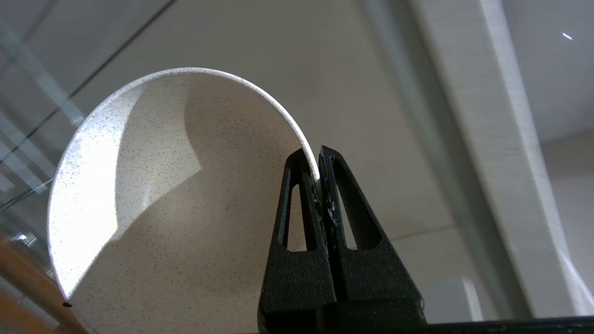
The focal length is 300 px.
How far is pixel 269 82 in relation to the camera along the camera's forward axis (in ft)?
0.90

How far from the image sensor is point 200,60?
0.29 metres

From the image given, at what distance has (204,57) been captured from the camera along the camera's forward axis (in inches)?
11.19
